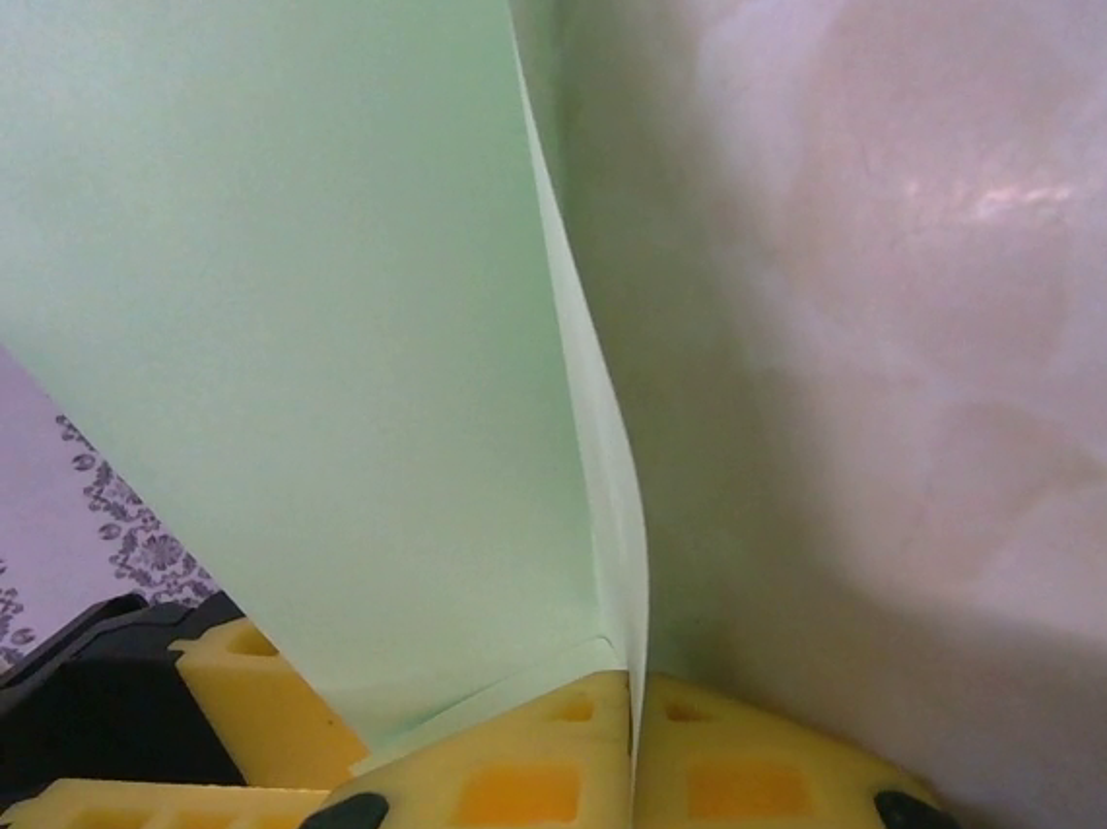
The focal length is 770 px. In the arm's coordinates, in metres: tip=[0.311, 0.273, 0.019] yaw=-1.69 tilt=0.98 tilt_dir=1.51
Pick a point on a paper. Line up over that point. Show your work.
Paper: at (282, 290)
Going straight down, the gripper lands at: (678, 683)
Offset right in the picture ≈ -0.034 m
Offset up in the picture ≈ 0.048 m
Picture right, in the arm's axes = (cos(yaw), sin(yaw)) = (cos(-1.69), sin(-1.69)) = (-0.119, -0.993)
Picture up, in the arm's axes = (-sin(yaw), cos(yaw)) = (0.993, -0.119)
Move = offset right × picture right + offset up × picture up = -0.034 × (-0.119, -0.993) + 0.048 × (0.993, -0.119) = (0.052, 0.028) m
New position = tip + move = (0.311, 0.273) + (0.052, 0.028) = (0.363, 0.301) m
Distance to move = √(0.052² + 0.028²) = 0.059 m
Already lined up (within 0.02 m)? 0.059 ≥ 0.02, so no
